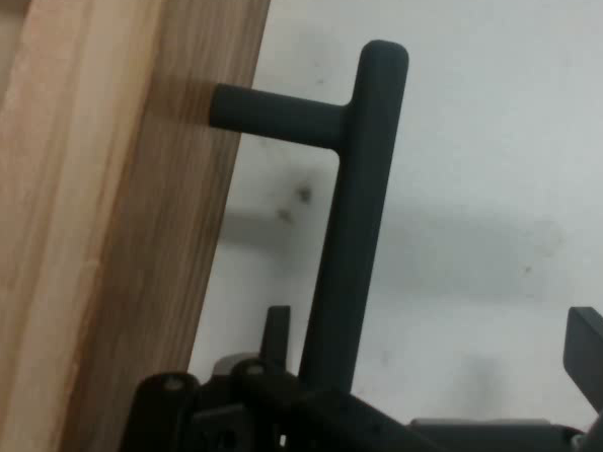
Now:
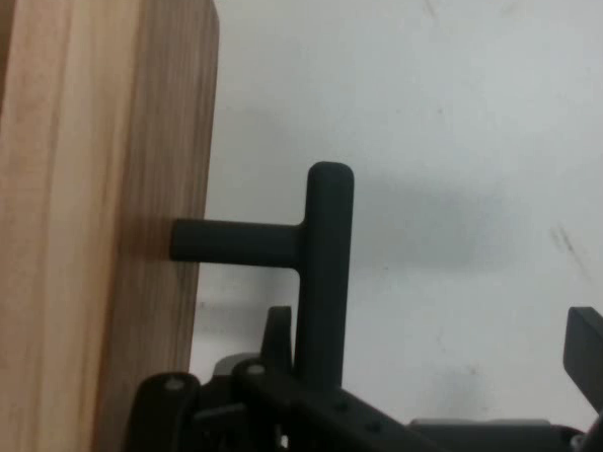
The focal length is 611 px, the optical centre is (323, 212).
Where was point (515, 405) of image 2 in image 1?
out of view
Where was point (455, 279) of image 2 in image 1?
out of view
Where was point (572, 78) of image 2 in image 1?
out of view
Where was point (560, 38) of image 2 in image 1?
out of view
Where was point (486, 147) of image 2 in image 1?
out of view
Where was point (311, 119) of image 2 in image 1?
out of view
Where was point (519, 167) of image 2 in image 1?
out of view
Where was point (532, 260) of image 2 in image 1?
out of view
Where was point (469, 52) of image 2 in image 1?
out of view
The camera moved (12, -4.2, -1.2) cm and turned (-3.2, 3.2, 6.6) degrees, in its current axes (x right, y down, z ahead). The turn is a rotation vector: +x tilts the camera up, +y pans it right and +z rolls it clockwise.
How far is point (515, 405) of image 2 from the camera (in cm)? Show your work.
Match in image 1: out of view, so can't triangulate
Depth ≈ 25.8 cm
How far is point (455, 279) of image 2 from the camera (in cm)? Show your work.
Match in image 1: out of view, so can't triangulate
Depth ≈ 26.4 cm
